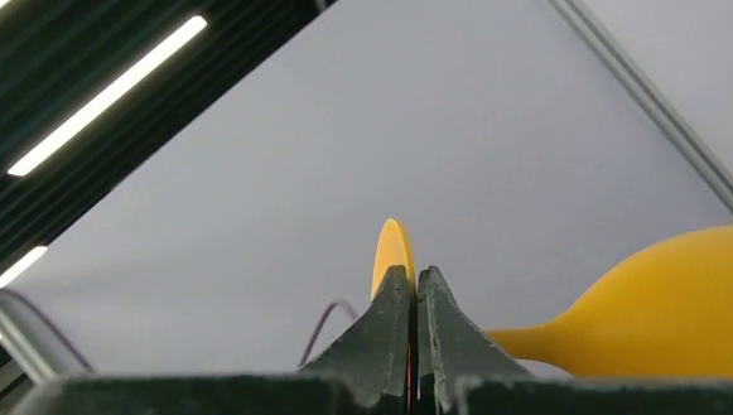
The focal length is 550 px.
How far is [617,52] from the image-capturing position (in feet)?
2.749

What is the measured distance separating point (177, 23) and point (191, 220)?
200.8 cm

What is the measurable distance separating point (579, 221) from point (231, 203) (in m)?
0.566

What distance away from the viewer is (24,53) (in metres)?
2.192

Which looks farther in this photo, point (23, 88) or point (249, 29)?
point (249, 29)

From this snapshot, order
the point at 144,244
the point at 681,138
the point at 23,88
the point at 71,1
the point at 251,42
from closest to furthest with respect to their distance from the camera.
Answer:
1. the point at 681,138
2. the point at 144,244
3. the point at 71,1
4. the point at 23,88
5. the point at 251,42

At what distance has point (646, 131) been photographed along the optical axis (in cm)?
85.1

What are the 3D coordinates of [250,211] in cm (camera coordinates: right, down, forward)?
(-18.4, 0.6, 90.4)

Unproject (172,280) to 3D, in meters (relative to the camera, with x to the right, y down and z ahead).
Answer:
(-0.310, 0.118, 0.913)

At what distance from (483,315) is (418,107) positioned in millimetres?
354

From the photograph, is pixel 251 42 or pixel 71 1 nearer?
pixel 71 1

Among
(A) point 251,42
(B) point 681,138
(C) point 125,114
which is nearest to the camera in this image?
(B) point 681,138

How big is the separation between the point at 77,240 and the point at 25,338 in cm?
17.0

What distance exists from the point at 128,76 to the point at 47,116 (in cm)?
38.2

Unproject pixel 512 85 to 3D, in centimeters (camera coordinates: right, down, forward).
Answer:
(24.0, -20.0, 87.3)

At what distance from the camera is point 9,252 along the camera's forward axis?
10.820ft

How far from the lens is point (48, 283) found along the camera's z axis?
931mm

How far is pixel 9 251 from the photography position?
3.281 metres

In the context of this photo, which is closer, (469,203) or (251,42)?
(469,203)

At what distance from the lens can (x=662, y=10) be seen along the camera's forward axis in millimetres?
697

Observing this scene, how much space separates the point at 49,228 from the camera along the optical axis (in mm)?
3383

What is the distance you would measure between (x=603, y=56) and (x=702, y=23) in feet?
0.669

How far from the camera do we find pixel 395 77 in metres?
0.889
